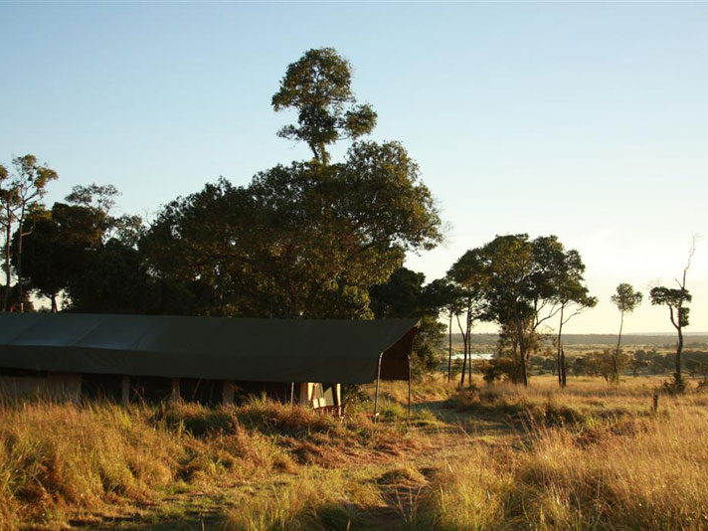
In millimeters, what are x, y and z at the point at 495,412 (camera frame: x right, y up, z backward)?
(5102, -5281, -23159)

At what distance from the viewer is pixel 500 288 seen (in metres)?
40.8

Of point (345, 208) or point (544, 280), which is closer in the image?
point (345, 208)

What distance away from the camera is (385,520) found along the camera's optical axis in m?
7.01

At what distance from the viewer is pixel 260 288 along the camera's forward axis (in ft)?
90.6

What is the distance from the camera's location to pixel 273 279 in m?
27.0

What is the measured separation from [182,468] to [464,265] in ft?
102

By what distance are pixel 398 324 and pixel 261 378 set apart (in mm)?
4063

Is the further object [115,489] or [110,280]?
[110,280]

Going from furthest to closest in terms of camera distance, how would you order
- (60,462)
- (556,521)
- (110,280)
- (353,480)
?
(110,280) > (353,480) > (60,462) > (556,521)

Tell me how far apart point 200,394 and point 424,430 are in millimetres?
6808

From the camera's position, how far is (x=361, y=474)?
9.98 m

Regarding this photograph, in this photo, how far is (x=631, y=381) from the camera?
4333 cm

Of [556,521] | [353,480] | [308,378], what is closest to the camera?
[556,521]

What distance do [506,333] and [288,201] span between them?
23.7m

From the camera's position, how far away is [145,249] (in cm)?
2625

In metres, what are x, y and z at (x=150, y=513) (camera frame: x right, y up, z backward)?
(-2.30, -2.81, -7.24)

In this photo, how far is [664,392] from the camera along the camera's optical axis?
2858cm

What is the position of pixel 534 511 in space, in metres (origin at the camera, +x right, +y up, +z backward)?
(1.71, -2.33, -6.09)

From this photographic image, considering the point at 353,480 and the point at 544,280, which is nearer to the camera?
the point at 353,480

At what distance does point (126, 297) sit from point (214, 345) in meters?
18.0

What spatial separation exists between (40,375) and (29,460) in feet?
43.5

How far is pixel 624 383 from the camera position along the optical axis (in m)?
38.7
